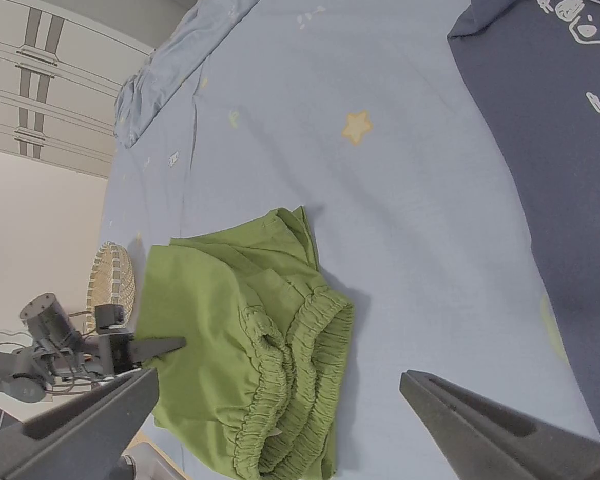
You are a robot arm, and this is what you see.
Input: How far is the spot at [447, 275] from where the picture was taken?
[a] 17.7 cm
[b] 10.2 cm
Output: [a]
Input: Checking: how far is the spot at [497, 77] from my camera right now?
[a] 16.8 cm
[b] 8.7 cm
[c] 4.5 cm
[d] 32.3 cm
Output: [a]
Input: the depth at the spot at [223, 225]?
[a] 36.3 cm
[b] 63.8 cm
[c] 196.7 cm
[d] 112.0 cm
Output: [a]
